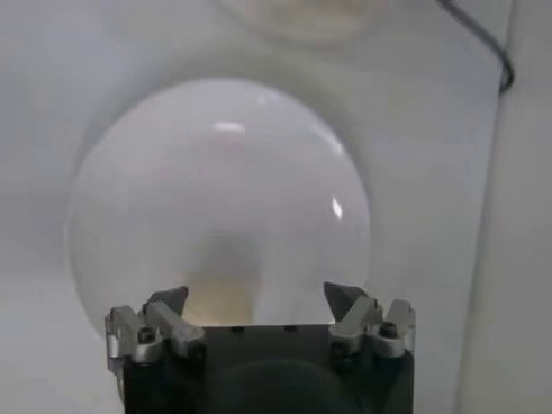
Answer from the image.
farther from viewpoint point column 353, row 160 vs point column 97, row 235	point column 353, row 160
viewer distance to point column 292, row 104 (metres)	0.399
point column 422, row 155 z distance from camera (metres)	0.477
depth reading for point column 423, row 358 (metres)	0.473
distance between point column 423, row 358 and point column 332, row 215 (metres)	0.221
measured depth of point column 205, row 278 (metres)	0.391
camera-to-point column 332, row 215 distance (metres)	0.427
